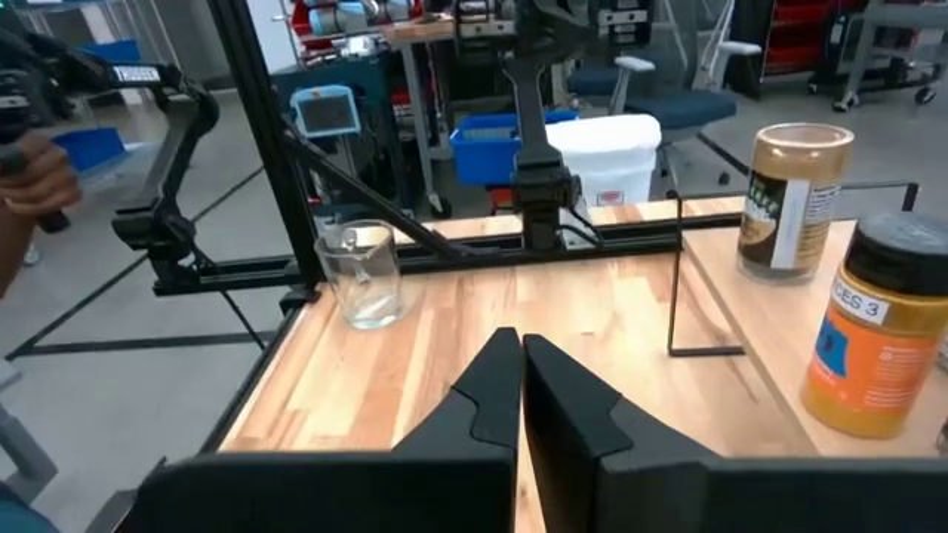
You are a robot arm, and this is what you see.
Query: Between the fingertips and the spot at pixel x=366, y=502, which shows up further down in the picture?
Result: The spot at pixel x=366, y=502 is further down in the picture.
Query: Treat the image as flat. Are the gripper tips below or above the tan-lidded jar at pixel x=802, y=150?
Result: The gripper tips appear below the tan-lidded jar at pixel x=802, y=150 in the image.
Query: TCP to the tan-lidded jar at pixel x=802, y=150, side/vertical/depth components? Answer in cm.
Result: Roughly 21.0 centimeters right, 1.9 centimeters up and 23.6 centimeters forward.
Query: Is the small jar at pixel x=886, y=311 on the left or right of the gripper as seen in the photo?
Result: Should be right.
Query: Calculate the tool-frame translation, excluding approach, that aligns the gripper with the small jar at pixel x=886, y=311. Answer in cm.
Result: The in-plane displacement from the gripper axis to the small jar at pixel x=886, y=311 amounts to 17.4 centimeters right and 3.7 centimeters down.
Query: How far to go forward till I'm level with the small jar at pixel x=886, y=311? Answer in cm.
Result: 9.9 centimeters in the pointing direction.
